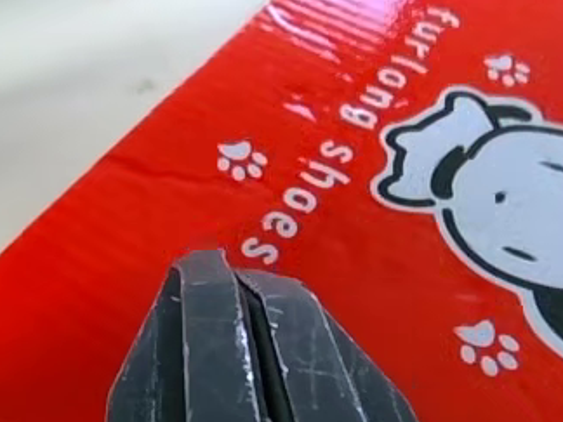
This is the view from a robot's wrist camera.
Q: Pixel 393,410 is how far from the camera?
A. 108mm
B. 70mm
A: B
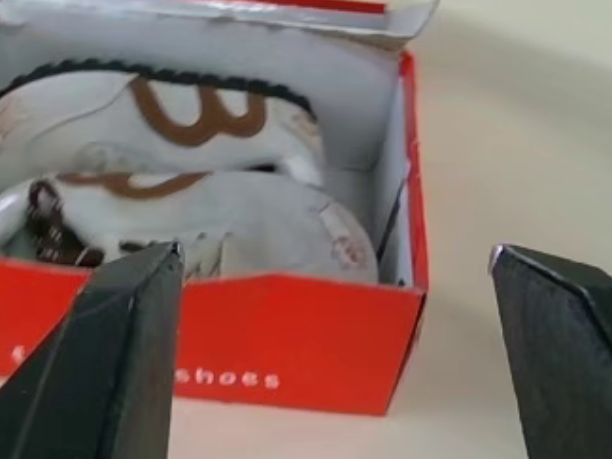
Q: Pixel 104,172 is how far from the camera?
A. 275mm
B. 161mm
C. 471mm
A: A
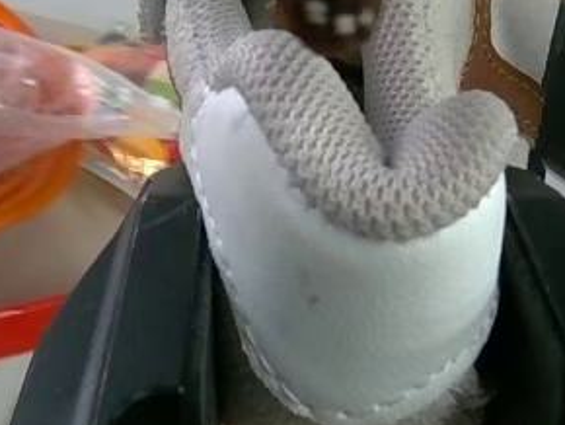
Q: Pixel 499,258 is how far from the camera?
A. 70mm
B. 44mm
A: A
